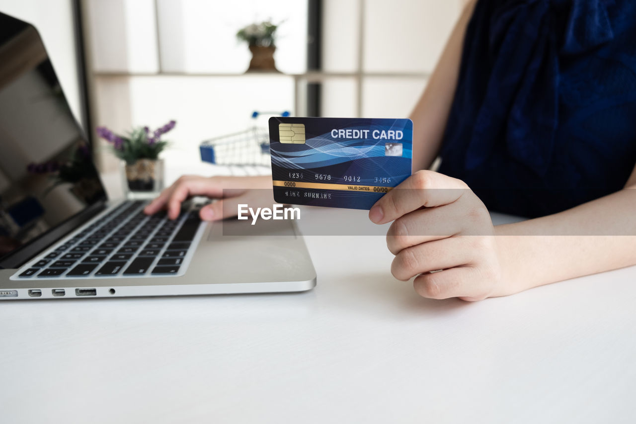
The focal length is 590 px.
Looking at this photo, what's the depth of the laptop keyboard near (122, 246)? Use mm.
454 mm
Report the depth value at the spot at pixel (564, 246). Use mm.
409 mm
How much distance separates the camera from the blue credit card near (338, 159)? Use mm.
364 mm
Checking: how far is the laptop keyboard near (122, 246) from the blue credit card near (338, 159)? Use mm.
195 mm
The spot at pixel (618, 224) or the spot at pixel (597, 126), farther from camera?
the spot at pixel (597, 126)
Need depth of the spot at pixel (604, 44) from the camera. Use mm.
538 mm
